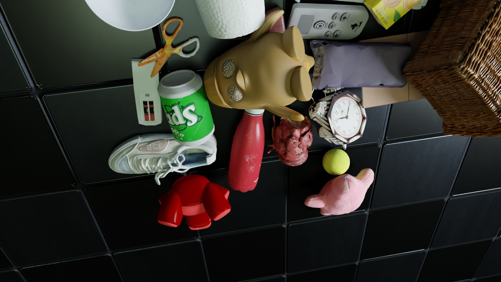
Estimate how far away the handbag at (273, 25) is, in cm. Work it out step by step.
Opposite edges: (230, 39), (285, 25)
Actual size across the view ≈ 10.8 cm
Apparent size = √((285 − 230)² + (39 − 25)²) = 57 px
Focal length ≈ 360 px
Depth = focal length × actual size / apparent size = 360 × 10.8 / 57 = 68.2 cm
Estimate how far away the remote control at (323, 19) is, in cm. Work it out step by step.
Opposite edges: (288, 20), (366, 23)
Actual size across the view ≈ 14.8 cm
Apparent size = √((366 − 288)² + (23 − 20)²) = 78 px
Depth = focal length × actual size / apparent size = 360 × 14.8 / 78 = 68.3 cm
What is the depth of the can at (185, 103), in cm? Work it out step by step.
Opposite edges: (176, 70), (198, 145)
Actual size across the view ≈ 15.7 cm
Apparent size = √((198 − 176)² + (145 − 70)²) = 78 px
Depth = focal length × actual size / apparent size = 360 × 15.7 / 78 = 72.5 cm
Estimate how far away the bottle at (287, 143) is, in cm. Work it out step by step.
Opposite edges: (288, 119), (288, 165)
Actual size across the view ≈ 10.5 cm
Apparent size = 165 − 119 = 46 px
Depth = focal length × actual size / apparent size = 360 × 10.5 / 46 = 82.2 cm
